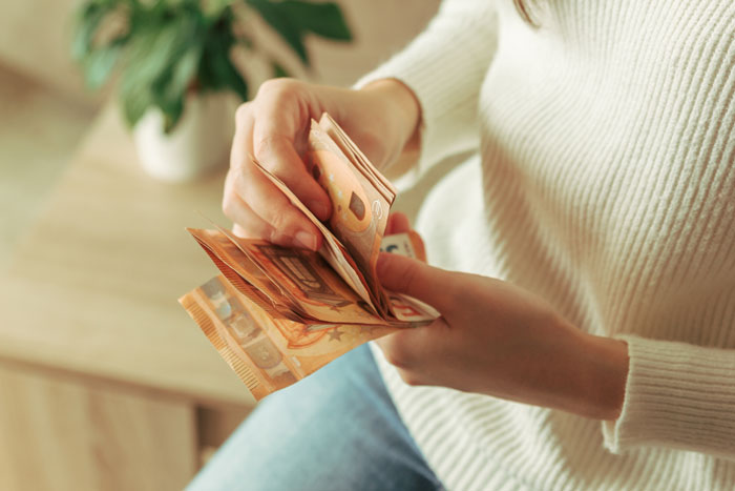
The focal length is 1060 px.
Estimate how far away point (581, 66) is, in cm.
64.9
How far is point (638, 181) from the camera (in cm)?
61.1
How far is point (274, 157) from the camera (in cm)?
59.6
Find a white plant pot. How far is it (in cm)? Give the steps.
Pixel: (187, 138)
Edges: (141, 164), (236, 104)
Size in pixels = √((236 - 141)² + (164 - 104)²) = 112 px
True size ≈ 11.0 cm
Distance from the camera = focal length × true size / size in pixels = 1060 × 11.0 / 112 = 104.1 cm
